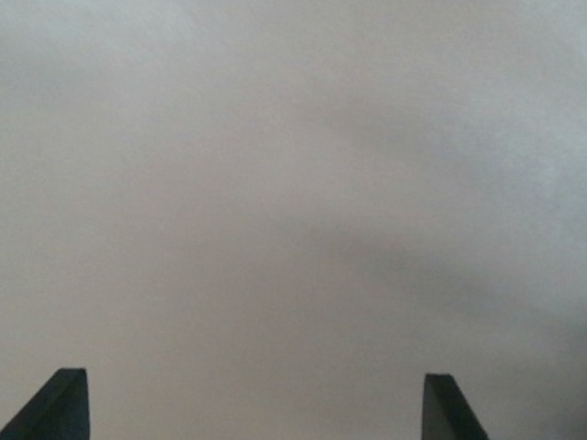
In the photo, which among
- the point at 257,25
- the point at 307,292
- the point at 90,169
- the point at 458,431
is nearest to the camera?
the point at 458,431

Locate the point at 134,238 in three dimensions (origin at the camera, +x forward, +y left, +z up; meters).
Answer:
(0.464, 0.130, -0.015)

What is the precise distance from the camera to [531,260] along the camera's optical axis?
47.4 centimetres

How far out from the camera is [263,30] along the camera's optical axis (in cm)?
41.7

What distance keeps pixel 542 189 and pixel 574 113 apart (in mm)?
64

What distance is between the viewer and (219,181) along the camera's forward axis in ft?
1.480

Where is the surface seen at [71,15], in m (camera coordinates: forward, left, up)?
(0.411, 0.164, 0.151)

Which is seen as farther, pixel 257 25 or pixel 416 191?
pixel 416 191

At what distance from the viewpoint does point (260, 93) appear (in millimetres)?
431

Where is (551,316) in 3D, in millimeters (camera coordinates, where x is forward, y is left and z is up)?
(488, -220, -82)

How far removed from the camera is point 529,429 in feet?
1.690

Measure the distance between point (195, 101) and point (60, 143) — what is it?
11.1 cm

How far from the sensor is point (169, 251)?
46.8 cm

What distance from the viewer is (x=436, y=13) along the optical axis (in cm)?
41.6

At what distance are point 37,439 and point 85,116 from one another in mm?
351

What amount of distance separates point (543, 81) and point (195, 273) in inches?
12.41

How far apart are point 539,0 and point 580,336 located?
283 millimetres

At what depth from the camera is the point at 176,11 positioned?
412 millimetres

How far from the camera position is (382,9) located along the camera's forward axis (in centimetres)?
41.4

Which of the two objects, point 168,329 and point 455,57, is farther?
point 168,329

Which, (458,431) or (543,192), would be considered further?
(543,192)

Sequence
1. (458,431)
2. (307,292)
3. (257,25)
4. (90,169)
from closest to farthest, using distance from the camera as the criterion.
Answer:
(458,431)
(257,25)
(90,169)
(307,292)

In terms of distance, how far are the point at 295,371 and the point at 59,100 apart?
0.295 m
